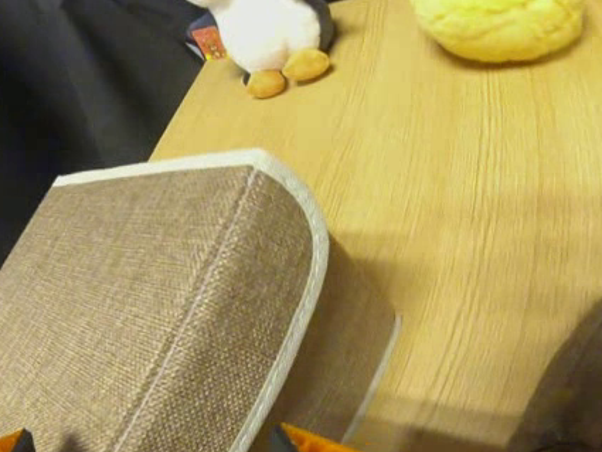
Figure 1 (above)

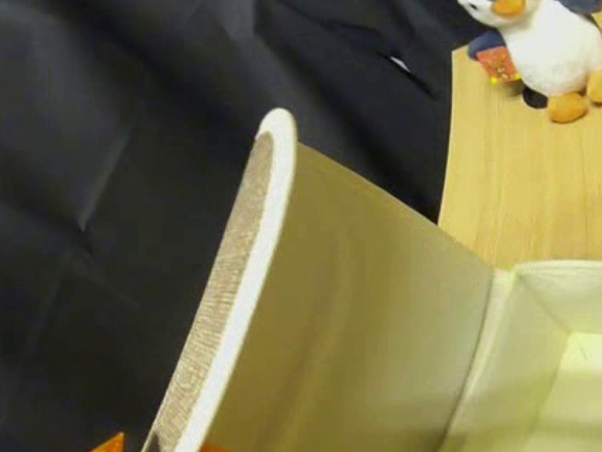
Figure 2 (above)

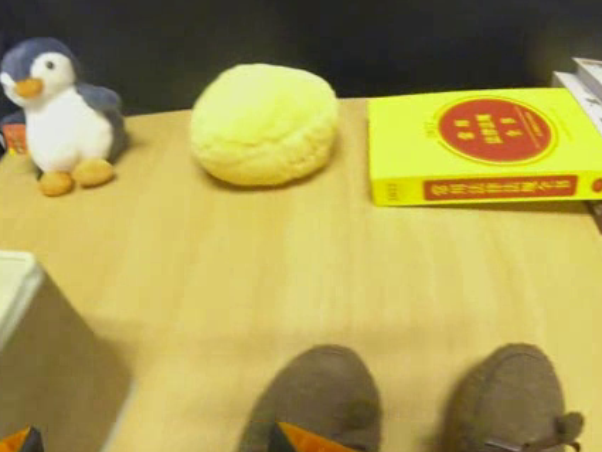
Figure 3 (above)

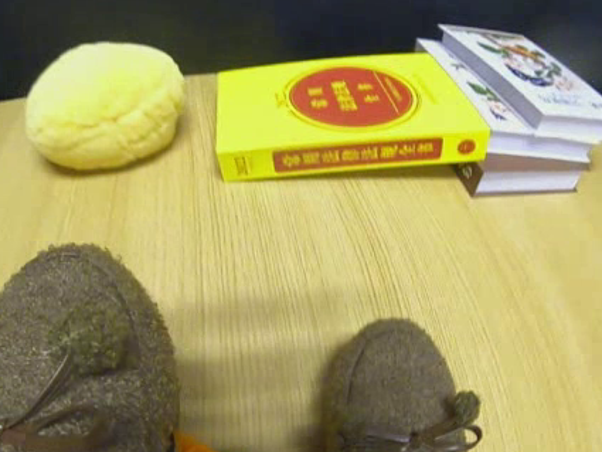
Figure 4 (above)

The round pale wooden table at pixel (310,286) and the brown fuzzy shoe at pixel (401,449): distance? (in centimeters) 17.0 cm
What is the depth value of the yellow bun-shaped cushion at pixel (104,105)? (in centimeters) 38.2 cm
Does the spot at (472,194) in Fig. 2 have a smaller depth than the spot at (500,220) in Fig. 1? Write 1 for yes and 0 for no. 0
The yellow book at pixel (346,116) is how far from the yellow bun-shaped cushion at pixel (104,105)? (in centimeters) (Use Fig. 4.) 22.7 cm
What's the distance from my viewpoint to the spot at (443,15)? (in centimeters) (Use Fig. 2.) 81.2 cm
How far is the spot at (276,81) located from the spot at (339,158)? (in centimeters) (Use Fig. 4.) 14.6 cm
